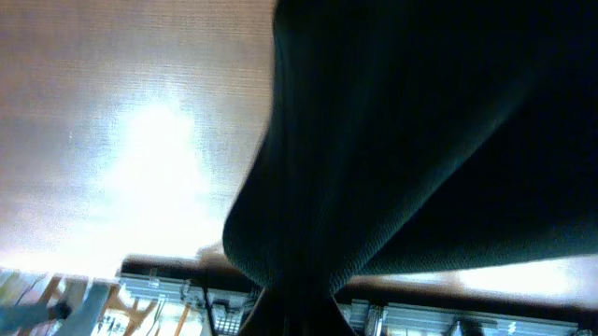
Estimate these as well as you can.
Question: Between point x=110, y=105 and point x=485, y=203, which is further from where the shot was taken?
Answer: Point x=110, y=105.

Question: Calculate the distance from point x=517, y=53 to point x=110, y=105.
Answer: 29.4 centimetres.

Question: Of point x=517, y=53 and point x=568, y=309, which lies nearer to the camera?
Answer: Point x=517, y=53.

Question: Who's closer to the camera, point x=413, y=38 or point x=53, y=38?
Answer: Point x=413, y=38.

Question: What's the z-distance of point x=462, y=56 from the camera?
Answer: 18.6 centimetres.

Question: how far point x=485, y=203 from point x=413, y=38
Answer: 11.6 centimetres.

